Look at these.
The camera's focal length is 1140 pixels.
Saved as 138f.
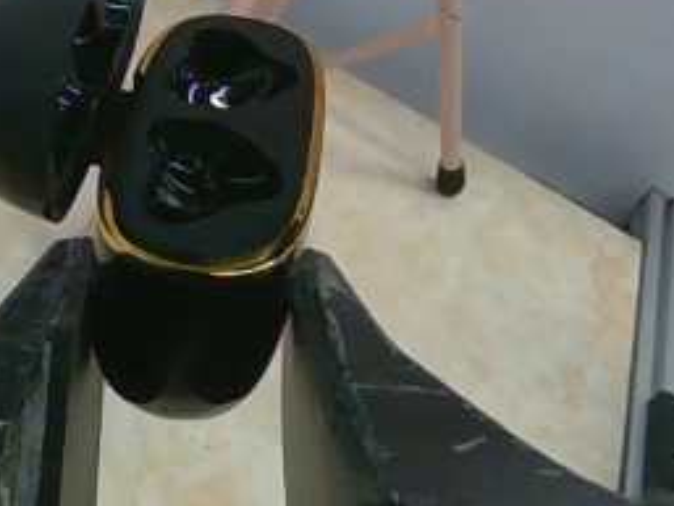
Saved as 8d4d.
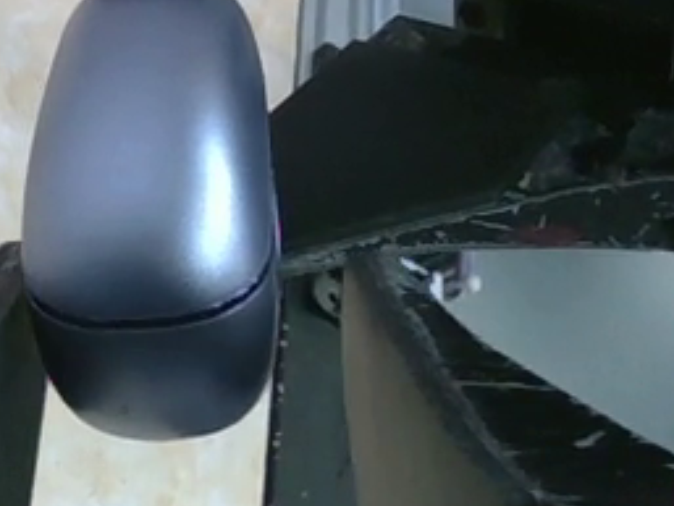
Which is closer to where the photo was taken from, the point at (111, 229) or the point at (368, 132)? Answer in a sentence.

Between the point at (368, 132) and the point at (111, 229), the nearer to the camera turns out to be the point at (111, 229).

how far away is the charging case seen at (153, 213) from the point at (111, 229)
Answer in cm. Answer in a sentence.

The point at (111, 229) and the charging case seen at (153, 213) sit about 0.4 centimeters from each other.

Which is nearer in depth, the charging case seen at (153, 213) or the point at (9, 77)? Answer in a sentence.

Weighing the charging case seen at (153, 213) against the point at (9, 77) for camera distance, the nearer is the charging case seen at (153, 213).

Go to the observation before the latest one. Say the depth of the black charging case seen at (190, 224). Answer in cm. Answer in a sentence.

The black charging case seen at (190, 224) sits 11.5 centimeters from the camera.

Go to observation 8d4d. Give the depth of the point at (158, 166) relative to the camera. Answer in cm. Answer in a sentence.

From where the picture was taken, the point at (158, 166) is about 11.5 centimeters away.

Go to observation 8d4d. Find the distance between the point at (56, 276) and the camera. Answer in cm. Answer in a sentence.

The distance between the lens and the point at (56, 276) is 11.3 centimeters.

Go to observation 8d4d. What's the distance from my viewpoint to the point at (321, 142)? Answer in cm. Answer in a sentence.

The camera depth at the point at (321, 142) is 18.4 centimeters.

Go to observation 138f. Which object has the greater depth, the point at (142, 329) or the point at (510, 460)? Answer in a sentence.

Comparing the point at (510, 460) and the point at (142, 329), the more distant object is the point at (142, 329).

